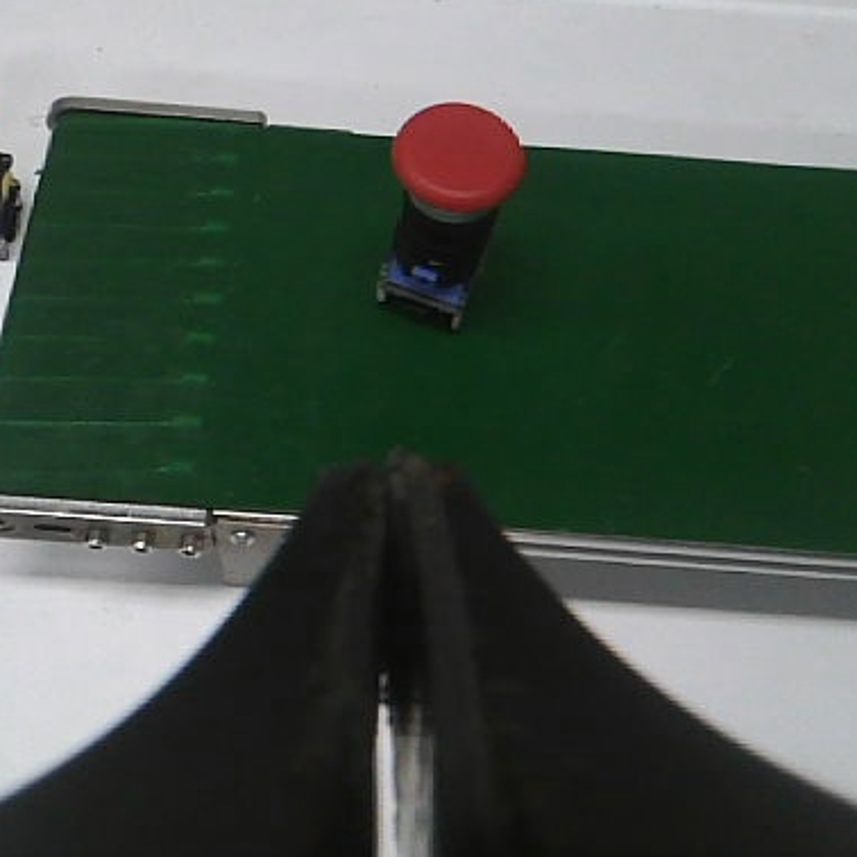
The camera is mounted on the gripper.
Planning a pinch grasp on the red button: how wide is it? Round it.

4 cm.

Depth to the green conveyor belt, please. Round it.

38 cm.

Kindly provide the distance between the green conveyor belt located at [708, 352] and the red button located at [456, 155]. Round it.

13 cm.

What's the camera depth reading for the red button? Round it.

32 cm.

